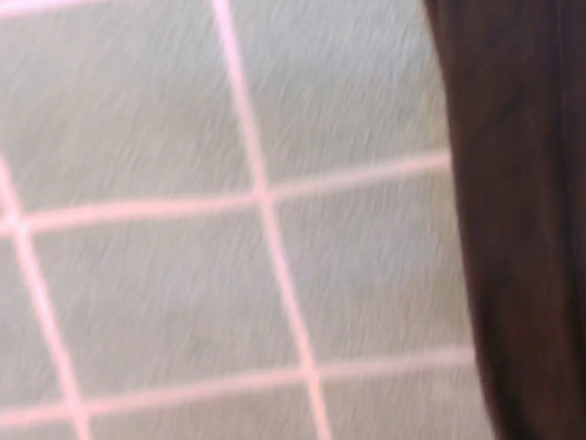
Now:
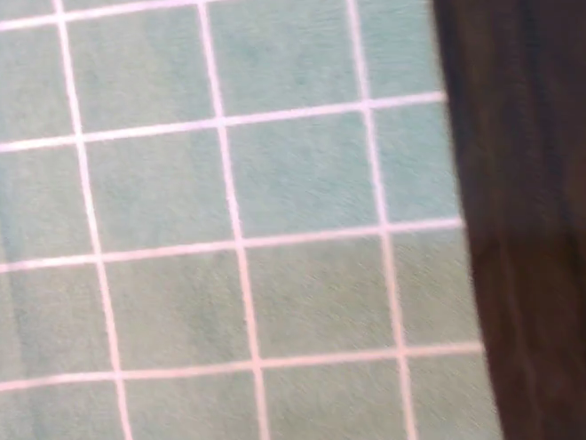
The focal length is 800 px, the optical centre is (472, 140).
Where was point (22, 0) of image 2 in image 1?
out of view
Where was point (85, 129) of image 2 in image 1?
out of view
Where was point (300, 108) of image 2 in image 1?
out of view
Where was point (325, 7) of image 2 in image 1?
out of view
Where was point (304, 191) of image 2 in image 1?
out of view
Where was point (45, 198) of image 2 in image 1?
out of view
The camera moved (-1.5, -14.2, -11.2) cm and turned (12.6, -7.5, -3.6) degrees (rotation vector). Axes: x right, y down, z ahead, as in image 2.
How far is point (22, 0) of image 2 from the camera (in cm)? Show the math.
Match in image 1: out of view, so can't triangulate
Depth ≈ 25.5 cm
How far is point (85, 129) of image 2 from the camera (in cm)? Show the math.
Match in image 1: out of view, so can't triangulate
Depth ≈ 25.6 cm
